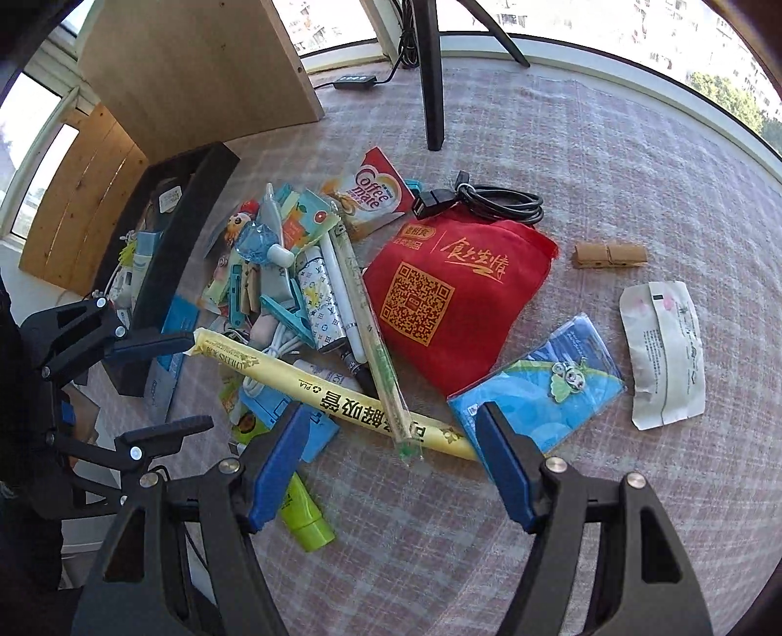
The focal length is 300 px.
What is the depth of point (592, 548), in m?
0.130
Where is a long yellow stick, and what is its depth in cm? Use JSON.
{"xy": [305, 387], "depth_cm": 16.6}
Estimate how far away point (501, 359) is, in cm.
18.3
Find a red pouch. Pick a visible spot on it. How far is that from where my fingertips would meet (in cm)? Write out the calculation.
Where the fingertips would meet: at (394, 409), depth: about 12.9 cm
Red pouch: at (449, 288), depth: about 15.7 cm
Ahead = object depth - fingertip depth = 15.7 - 12.9 = 2.8 cm
Right of the fingertips: about 2.9 cm
Down from the fingertips: about -5.7 cm
Distance = sqrt(ahead^2 + right^2 + down^2) = sqrt(2.8^2 + 2.9^2 + (-5.7)^2) = 7.0 cm
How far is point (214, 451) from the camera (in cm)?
24.1
